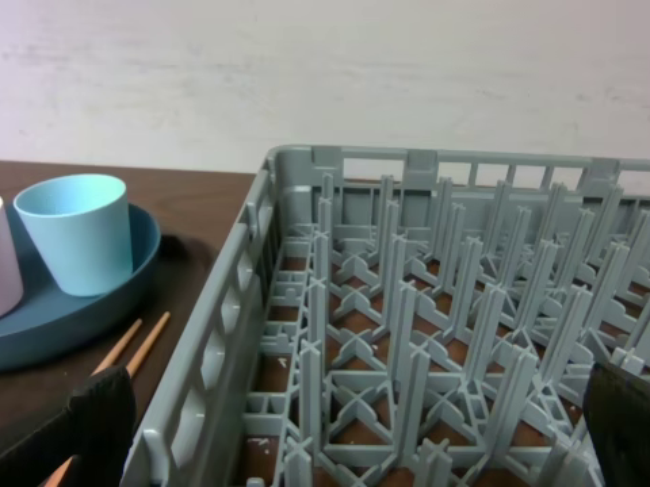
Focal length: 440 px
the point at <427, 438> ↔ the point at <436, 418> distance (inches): 1.0
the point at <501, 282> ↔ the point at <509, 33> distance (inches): 12.0
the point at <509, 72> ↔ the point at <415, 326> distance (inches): 13.8
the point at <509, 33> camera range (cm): 49.1
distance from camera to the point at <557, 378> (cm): 28.5
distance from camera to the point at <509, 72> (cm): 51.3
